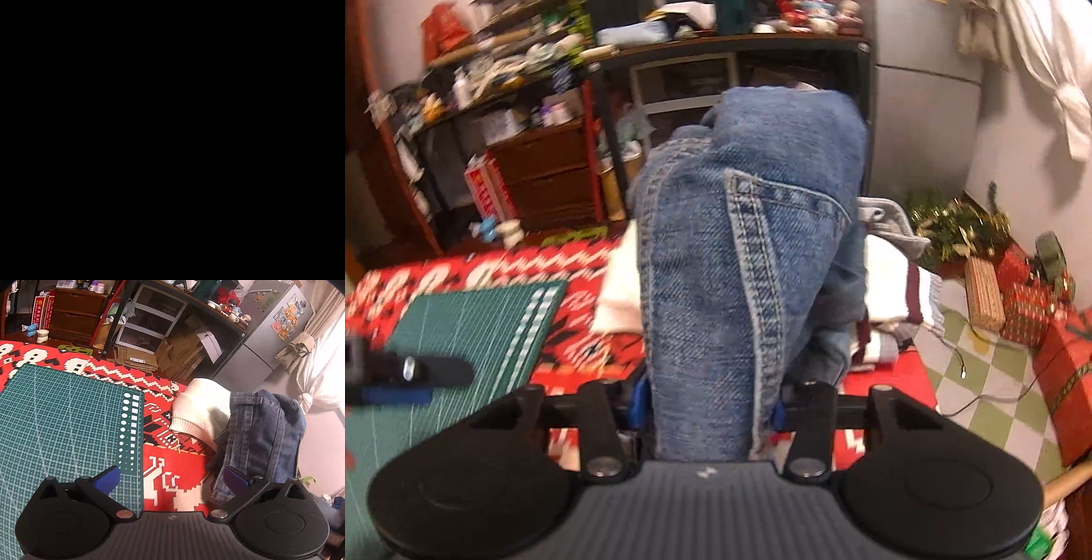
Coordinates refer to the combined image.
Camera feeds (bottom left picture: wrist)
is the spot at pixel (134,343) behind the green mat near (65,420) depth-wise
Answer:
Yes.
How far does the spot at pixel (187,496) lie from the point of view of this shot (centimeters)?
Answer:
25.2
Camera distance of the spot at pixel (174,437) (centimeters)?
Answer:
31.4
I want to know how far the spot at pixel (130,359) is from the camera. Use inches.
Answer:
47.7
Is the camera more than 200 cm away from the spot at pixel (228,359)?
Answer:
No.
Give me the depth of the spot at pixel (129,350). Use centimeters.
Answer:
128.1
